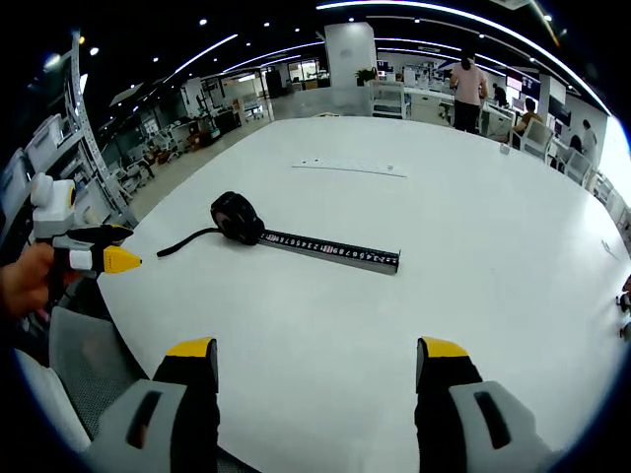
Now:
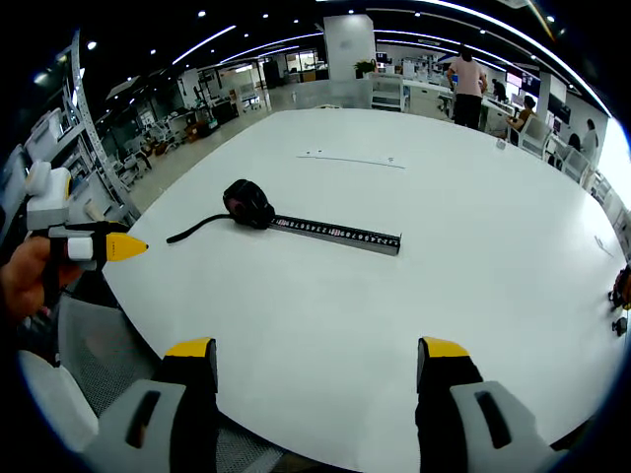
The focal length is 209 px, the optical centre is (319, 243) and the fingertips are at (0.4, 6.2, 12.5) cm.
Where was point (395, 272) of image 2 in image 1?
[393, 289]
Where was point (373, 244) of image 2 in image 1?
[369, 263]
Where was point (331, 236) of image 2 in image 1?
[323, 253]
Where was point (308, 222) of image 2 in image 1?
[298, 237]
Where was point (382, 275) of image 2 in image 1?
[378, 292]
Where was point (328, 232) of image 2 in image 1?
[320, 248]
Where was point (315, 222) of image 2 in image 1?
[306, 237]
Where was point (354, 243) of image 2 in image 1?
[348, 261]
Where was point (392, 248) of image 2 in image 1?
[390, 266]
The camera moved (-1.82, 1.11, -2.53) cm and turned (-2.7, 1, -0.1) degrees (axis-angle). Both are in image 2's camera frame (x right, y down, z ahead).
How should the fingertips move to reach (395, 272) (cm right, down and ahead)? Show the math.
In image 1: (393, 289)
Lens distortion: small
Corrected for the turn = (393, 289) rotated by (2.7, -1, 0.1) degrees = (388, 279)
Shift in x = 388 - 395 = -7 px, too small to triangulate
Depth ~ 28.2 cm
Right of the camera ~ 10.9 cm
Down from the camera ~ 4.1 cm
From the fingertips = (right, down, depth) - fingertips = (10.9, 4.1, 28.2) - (0.4, 6.2, 12.5) = (10.5, -2.1, 15.7) cm
Would the fingertips close on that exact spot? no
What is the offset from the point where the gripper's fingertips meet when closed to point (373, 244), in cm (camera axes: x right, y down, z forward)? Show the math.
In image 1: (369, 263)
Lens distortion: small
Corrected for the turn = (369, 263) rotated by (2.7, -1, 0.1) degrees = (365, 253)
Shift in y = 253 - 244 = 9 px, too small to triangulate
Depth ~ 30.4 cm
Right of the camera ~ 8.0 cm
Down from the camera ~ 0.2 cm
From the fingertips = (right, down, depth) - fingertips = (8.0, 0.2, 30.4) - (0.4, 6.2, 12.5) = (7.6, -6.0, 17.9) cm
Would the fingertips close on that exact spot? no
